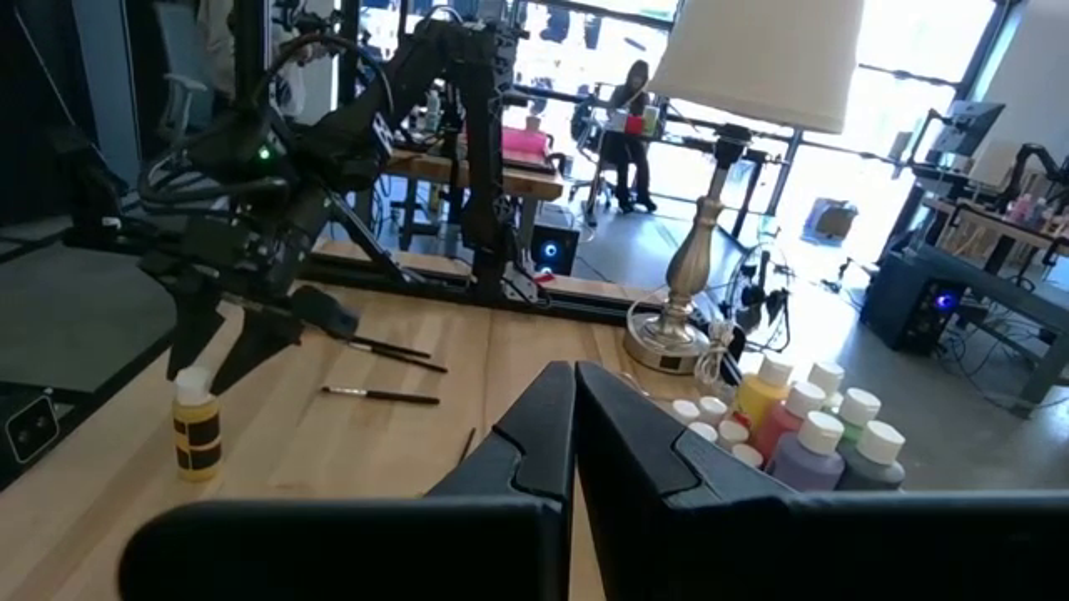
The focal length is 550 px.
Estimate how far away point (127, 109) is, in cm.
297.8
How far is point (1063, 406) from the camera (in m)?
2.919
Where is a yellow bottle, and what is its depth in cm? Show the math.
Location: (762, 389)
Opposite edges: (740, 414), (785, 363)
Span in pixels = √((785 - 740)² + (414 - 363)²) = 68 px
Physical span ≈ 6.4 cm
Depth = focal length · physical span / span in pixels = 550 · 6.4 / 68 = 51.8 cm
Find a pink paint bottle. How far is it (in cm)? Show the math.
Location: (785, 419)
Opposite edges: (757, 450), (816, 386)
Span in pixels = √((816 - 757)² + (450 - 386)²) = 87 px
Physical span ≈ 7.6 cm
Depth = focal length · physical span / span in pixels = 550 · 7.6 / 87 = 48.0 cm
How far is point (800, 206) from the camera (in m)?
4.619
